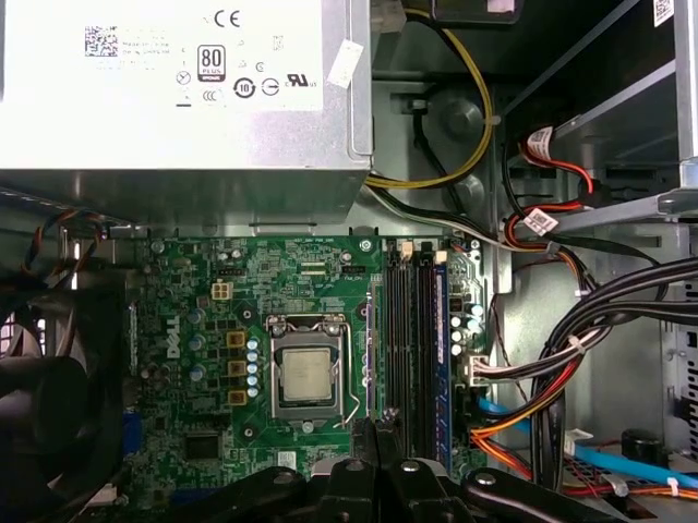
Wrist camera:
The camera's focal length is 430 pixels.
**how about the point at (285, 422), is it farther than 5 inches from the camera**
Yes

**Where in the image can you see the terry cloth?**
I can't tell, because I don't see any terry cloth.

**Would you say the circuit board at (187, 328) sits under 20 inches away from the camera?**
Yes

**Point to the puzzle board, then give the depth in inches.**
I don't see any puzzle board in this image.

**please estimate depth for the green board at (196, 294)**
Measured from the camera, the green board at (196, 294) is 10.8 inches away.

